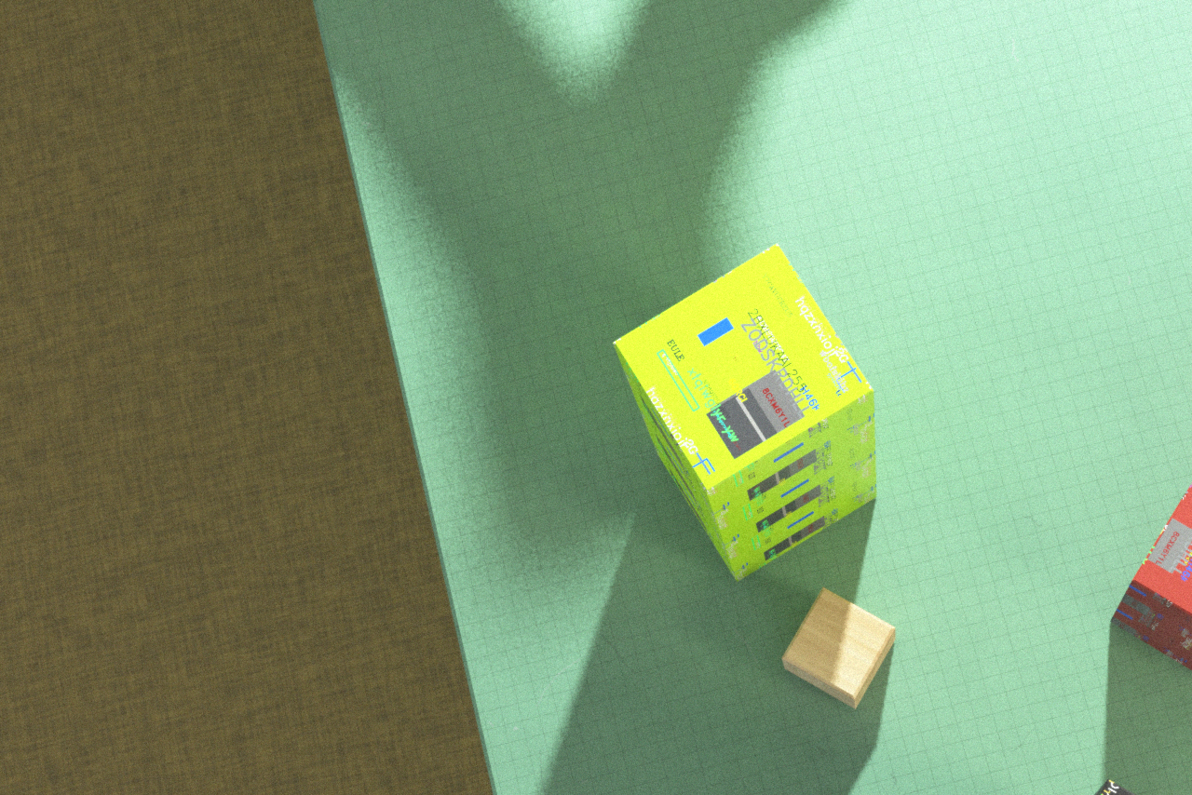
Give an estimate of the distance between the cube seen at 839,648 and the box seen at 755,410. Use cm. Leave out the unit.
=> 17.6
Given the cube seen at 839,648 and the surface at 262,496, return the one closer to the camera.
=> cube seen at 839,648
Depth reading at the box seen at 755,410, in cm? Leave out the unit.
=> 95.1
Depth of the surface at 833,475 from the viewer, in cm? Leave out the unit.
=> 104.3
